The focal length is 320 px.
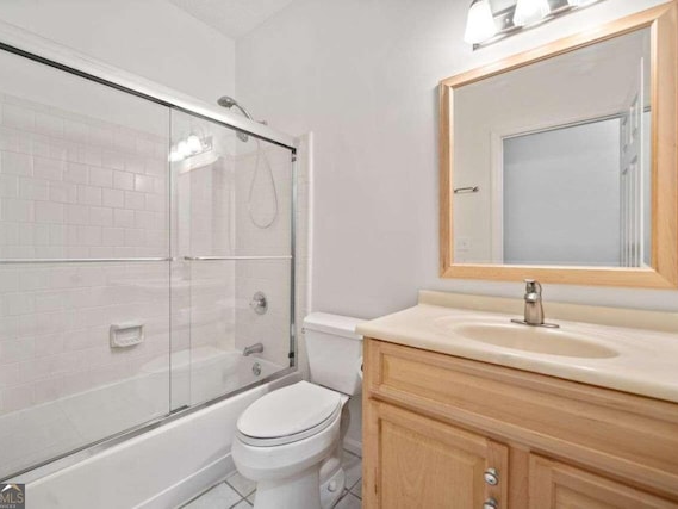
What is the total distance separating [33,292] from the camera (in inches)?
59.1

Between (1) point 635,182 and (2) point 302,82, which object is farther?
(2) point 302,82

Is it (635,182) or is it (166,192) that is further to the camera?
(166,192)

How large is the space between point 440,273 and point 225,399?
1.20 m

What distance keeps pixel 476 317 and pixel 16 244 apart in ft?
6.67

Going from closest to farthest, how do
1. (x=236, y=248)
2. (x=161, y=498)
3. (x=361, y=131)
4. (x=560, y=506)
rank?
(x=560, y=506)
(x=161, y=498)
(x=361, y=131)
(x=236, y=248)

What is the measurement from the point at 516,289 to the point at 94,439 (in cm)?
173

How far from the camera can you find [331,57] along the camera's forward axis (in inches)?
70.2

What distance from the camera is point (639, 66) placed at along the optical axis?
1039mm

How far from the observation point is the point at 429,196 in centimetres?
144

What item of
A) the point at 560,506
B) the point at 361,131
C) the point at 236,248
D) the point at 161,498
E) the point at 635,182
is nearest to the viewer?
the point at 560,506

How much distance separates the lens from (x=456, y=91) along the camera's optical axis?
4.48ft

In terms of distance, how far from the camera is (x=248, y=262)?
1.98 metres

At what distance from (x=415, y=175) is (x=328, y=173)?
527 millimetres

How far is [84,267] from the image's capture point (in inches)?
65.3

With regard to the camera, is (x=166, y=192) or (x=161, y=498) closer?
(x=161, y=498)

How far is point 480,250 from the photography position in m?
1.32

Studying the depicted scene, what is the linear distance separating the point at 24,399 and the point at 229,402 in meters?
0.97

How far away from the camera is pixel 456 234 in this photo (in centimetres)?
138

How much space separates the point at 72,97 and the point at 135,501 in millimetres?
1862

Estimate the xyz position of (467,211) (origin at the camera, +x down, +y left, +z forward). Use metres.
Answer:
(-0.18, -0.54, 1.36)

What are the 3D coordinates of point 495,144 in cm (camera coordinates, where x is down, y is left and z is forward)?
(-44, -63, 131)

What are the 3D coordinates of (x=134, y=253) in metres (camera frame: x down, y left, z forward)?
(-0.01, 1.19, 1.82)
